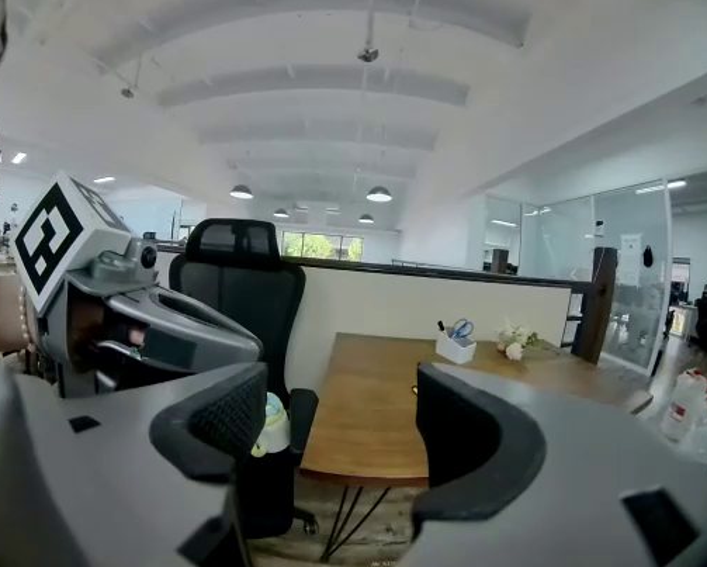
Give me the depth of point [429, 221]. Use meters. approx. 4.04m
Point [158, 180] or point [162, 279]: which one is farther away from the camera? point [158, 180]
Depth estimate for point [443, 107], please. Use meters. approx. 2.45m
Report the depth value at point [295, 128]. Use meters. approx. 3.09m
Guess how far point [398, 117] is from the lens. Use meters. approx. 2.77m
